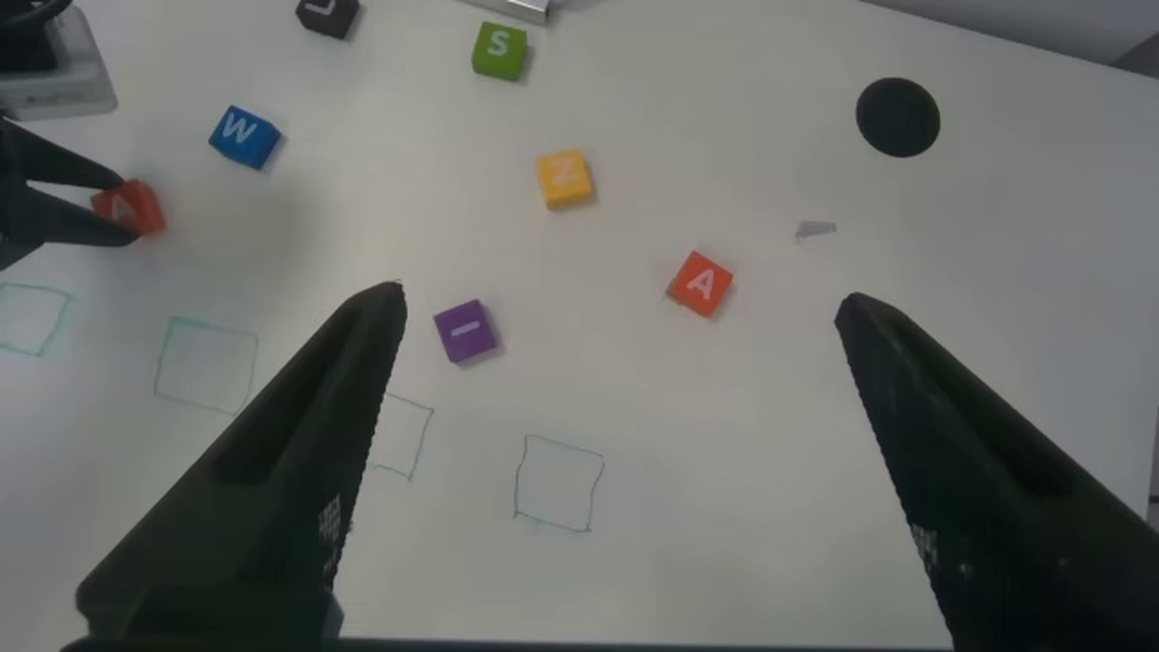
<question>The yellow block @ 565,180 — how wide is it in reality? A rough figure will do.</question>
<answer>Roughly 3 centimetres</answer>
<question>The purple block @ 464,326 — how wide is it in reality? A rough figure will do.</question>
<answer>Roughly 3 centimetres</answer>
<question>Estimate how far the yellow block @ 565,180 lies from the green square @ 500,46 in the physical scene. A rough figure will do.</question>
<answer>Roughly 10 centimetres</answer>
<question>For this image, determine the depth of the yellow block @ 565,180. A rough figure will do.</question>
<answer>Roughly 37 centimetres</answer>
